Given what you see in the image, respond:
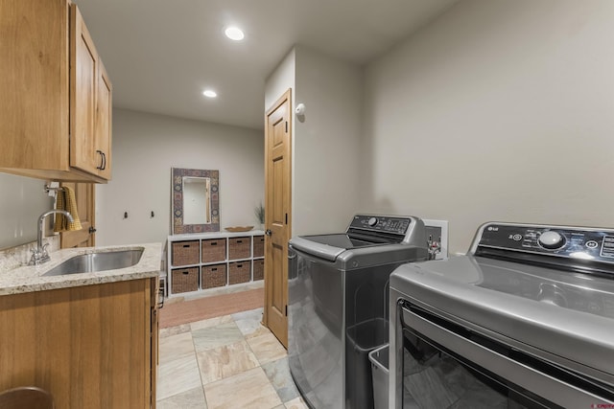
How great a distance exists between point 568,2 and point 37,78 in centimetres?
234

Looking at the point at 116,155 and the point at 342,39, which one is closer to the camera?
the point at 342,39

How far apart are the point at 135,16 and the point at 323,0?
4.22 feet

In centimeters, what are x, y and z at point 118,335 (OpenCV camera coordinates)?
(-85, 59, 111)

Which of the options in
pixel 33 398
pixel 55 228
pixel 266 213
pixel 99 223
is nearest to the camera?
pixel 33 398

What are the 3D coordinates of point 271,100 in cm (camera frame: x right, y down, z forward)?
(-34, -102, 239)

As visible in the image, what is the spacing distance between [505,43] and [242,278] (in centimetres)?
368

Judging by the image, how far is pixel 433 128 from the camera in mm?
1659

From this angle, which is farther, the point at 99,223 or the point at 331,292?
the point at 99,223

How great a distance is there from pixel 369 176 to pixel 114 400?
82.0 inches

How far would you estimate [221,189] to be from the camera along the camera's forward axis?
154 inches

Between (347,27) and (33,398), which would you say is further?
(347,27)

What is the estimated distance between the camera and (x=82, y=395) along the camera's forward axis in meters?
1.05

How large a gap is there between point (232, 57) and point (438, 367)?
8.16 ft

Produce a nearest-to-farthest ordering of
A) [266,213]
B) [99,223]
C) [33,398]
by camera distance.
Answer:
[33,398] < [266,213] < [99,223]

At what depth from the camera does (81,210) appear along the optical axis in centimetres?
232

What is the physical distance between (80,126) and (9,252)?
2.42ft

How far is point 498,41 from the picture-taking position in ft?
4.36

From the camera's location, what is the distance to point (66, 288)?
102 cm

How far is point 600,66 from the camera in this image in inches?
39.9

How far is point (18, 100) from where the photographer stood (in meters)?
1.03

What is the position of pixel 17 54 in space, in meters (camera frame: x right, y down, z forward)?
(-1.20, -0.63, 1.02)

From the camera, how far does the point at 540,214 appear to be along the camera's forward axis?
3.84 ft
